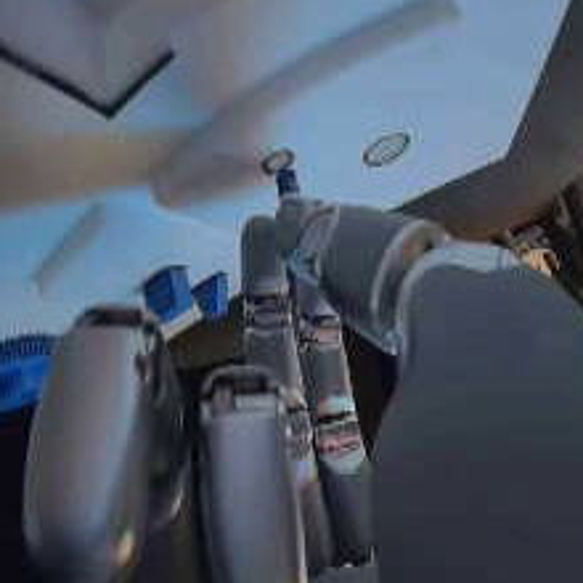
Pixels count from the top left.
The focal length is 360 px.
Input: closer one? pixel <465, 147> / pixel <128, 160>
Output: Pixel <128, 160> sits closer.
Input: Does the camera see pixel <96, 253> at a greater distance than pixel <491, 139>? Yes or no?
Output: No.
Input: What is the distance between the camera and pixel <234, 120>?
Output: Roughly 11.1 centimeters from the viewpoint.
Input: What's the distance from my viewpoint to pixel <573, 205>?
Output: Close to 45.0 centimeters.
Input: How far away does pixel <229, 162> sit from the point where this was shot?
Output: Its depth is about 12.7 centimeters.
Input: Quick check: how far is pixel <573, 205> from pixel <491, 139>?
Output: Close to 41.9 centimeters.
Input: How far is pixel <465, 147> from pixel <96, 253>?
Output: Estimated: 19.7 centimeters.
